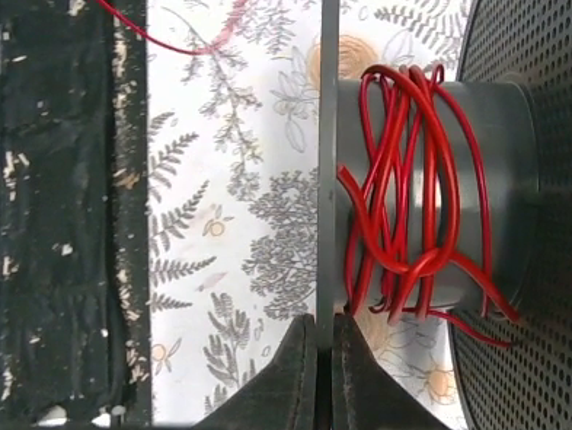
**Say the depth of pixel [89, 414]. (Unit: cm)**
Somewhere near 30.7 cm.

**Which of pixel [109, 6] and pixel [371, 181] is at the front, depth-wise?**
It looks like pixel [371, 181] is nearer.

**i need the depth for pixel [354, 175]
(Unit: cm)**
About 16.4 cm.

**Taking pixel [515, 130] as the reference, how far behind it is pixel [0, 129] in depth? (Unit: cm)**
It's 18.8 cm farther away.

**Would you say pixel [102, 15] sits under 20 cm away from the camera? Write 1 for yes and 0 for no.**
0

